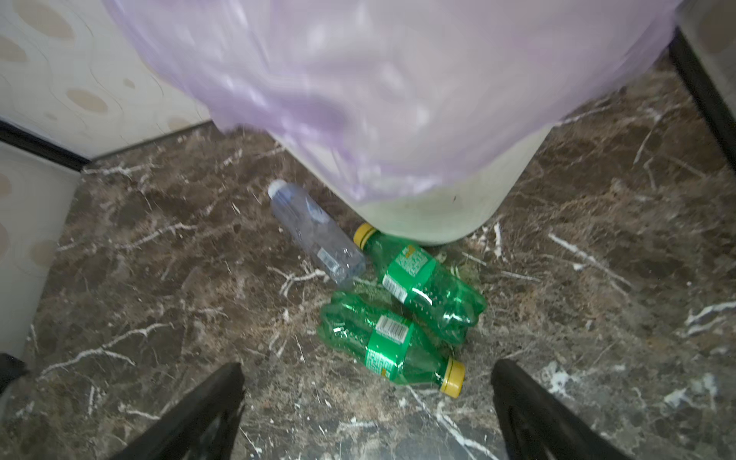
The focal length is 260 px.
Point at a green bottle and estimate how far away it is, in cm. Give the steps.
Pixel: (384, 340)
Edges: (321, 309), (462, 383)
Span in the image = sqrt((462 - 321)^2 + (383 - 309)^2) = 159 px
Physical span ≈ 15.7 cm
Depth = focal length * physical span / span in the image = 260 * 15.7 / 159 = 25.7 cm
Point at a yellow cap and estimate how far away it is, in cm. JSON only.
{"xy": [450, 388], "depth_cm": 24.5}
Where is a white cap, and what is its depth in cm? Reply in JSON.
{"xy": [272, 189], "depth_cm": 38.0}
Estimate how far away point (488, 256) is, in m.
0.31
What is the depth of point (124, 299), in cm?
46.1
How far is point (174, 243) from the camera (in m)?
0.46
